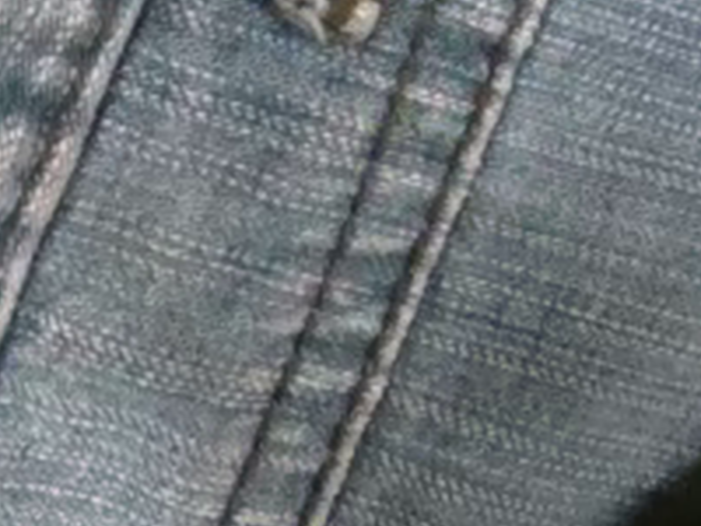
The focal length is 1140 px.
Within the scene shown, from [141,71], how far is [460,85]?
2.9cm

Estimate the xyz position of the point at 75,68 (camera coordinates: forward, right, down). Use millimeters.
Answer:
(96, -24, -17)

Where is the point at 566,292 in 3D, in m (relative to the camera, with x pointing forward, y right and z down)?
(0.111, 0.019, 0.003)

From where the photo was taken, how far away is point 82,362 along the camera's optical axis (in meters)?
0.100

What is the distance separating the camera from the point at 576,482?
11.4 centimetres

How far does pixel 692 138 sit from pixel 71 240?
5.8 centimetres

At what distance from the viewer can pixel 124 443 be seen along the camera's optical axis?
0.334 feet

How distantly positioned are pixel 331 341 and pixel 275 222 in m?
0.012

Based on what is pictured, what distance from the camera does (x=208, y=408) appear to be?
103mm

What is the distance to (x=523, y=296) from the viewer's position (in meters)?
0.109

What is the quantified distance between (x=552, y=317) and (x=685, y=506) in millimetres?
25

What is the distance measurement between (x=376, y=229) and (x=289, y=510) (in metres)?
0.027

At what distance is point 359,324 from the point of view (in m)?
0.105

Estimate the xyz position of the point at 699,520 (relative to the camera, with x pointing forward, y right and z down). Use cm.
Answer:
(11.9, 3.3, 2.5)

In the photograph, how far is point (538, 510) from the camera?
4.47 inches

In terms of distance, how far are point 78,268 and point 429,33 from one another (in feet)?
0.124

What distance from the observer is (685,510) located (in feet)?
0.388

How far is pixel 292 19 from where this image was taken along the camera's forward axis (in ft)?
0.334
